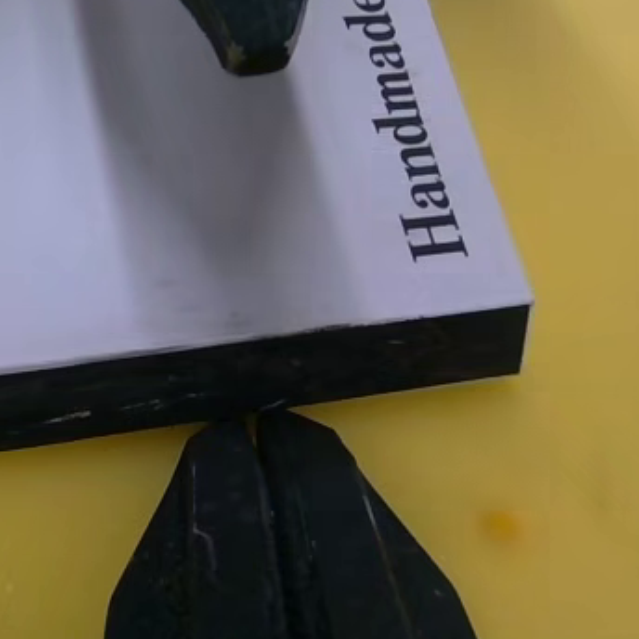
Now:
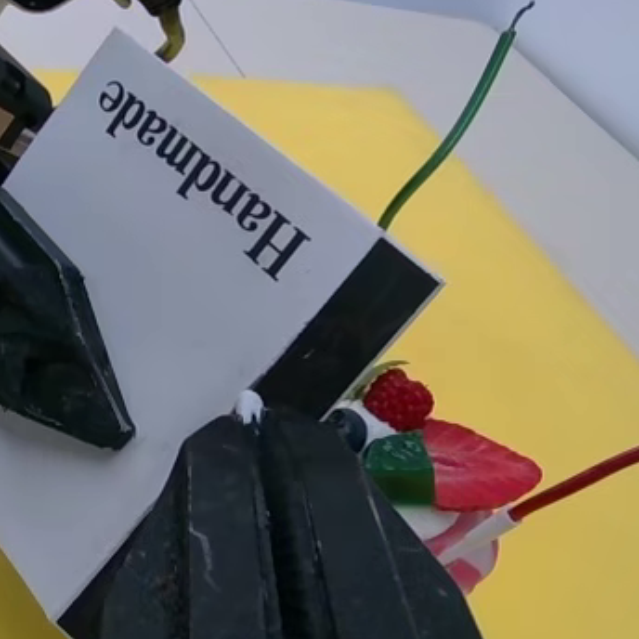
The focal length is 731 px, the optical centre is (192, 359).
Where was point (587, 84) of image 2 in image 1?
out of view
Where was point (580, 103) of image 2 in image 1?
out of view
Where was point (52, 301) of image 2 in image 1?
moved
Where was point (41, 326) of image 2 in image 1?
moved
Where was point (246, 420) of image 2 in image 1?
on the gripper
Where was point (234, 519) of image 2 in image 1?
on the gripper
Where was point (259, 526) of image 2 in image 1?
on the gripper
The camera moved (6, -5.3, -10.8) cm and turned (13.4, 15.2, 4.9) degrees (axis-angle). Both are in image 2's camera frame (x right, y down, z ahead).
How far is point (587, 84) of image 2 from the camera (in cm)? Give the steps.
In image 1: out of view, so can't triangulate
Depth by eye ≈ 74.9 cm
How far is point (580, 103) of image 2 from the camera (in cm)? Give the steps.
In image 1: out of view, so can't triangulate
Depth by eye ≈ 75.7 cm
